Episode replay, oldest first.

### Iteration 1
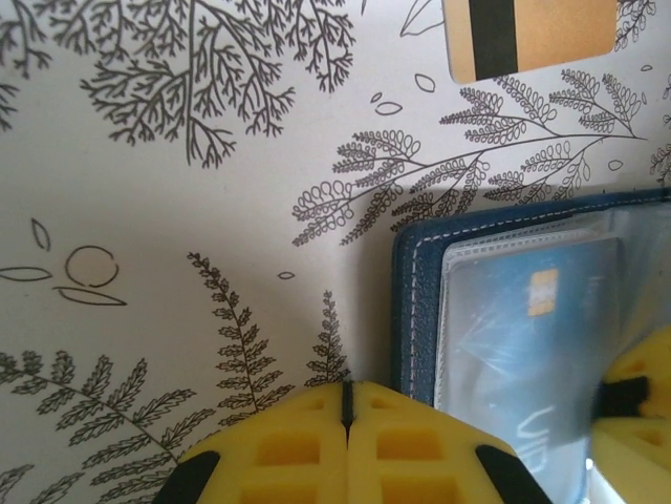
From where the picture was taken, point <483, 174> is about 9.7 centimetres away.

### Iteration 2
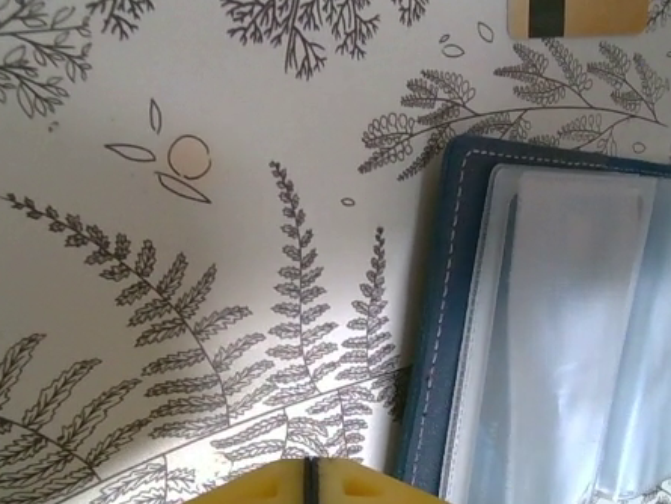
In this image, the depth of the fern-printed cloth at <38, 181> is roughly 8.3 centimetres.
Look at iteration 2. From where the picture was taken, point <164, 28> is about 9.0 centimetres away.
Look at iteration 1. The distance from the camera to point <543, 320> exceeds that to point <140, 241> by 3.1 centimetres.
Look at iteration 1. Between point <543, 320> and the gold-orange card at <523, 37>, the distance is 6.7 centimetres.
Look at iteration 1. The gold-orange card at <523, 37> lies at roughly 9.3 centimetres from the camera.
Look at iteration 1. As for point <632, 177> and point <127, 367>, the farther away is point <632, 177>.
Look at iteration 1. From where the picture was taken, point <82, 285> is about 6.7 centimetres away.
